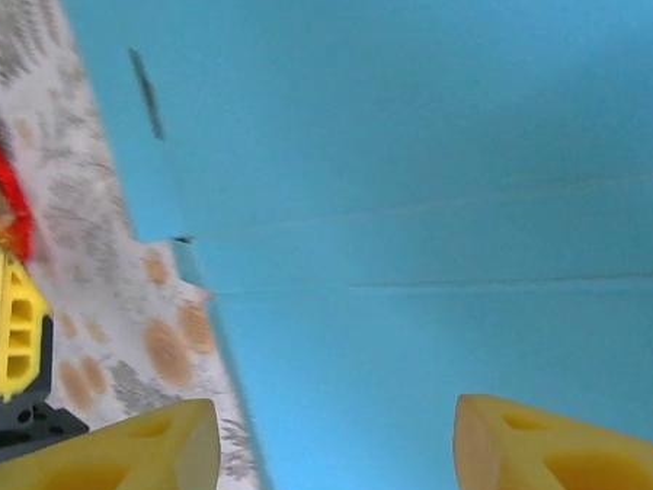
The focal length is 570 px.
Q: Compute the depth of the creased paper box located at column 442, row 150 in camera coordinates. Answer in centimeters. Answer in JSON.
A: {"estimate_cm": 17.4}
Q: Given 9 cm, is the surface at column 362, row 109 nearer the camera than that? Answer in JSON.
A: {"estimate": false}
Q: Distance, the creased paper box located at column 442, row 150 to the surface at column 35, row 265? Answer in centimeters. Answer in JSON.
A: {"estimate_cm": 33.4}
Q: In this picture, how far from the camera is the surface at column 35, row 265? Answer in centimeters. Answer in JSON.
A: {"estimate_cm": 40.1}
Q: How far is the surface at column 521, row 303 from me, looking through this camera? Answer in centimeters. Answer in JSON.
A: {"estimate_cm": 17.6}
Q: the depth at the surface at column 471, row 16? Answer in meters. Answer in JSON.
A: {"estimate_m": 0.154}
